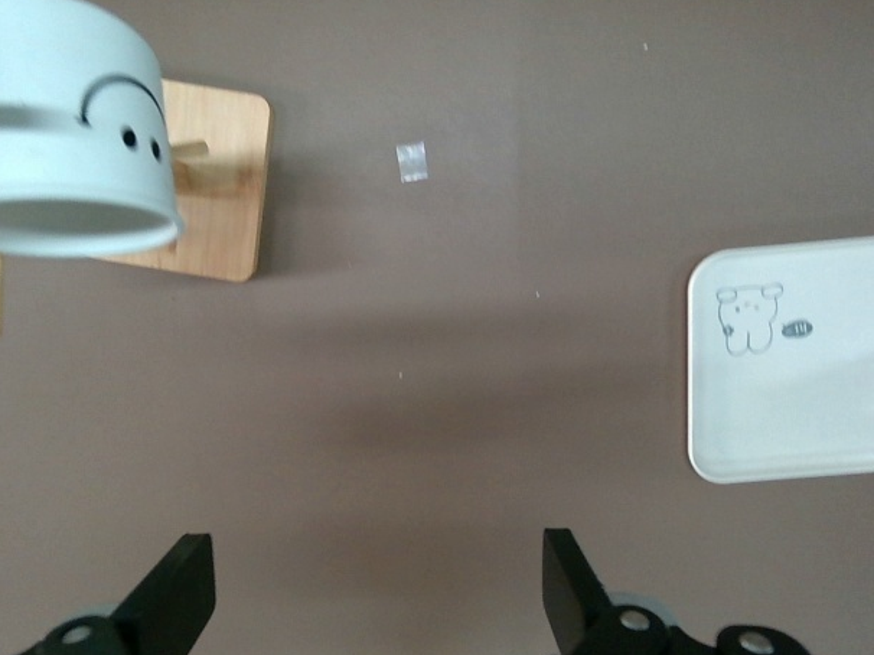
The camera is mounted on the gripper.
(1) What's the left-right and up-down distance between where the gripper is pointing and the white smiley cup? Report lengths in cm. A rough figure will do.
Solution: Along its own axes, the gripper should go toward the white smiley cup by 12 cm left and 12 cm up.
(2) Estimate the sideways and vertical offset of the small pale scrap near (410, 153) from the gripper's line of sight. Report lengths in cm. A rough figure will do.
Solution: Lining the jaws up with the small pale scrap near (410, 153) requires a translation of 0 cm right and 19 cm up.
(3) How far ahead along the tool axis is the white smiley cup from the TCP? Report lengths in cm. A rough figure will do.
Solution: The axial distance from the jaws to the white smiley cup is 6 cm.
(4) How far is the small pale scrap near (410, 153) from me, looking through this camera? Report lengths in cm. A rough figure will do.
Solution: Along the camera's viewing axis, the small pale scrap near (410, 153) is 49 cm out.
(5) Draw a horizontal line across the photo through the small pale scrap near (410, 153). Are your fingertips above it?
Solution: No.
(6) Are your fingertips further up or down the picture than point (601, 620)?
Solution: The fingertips are further up in the picture.
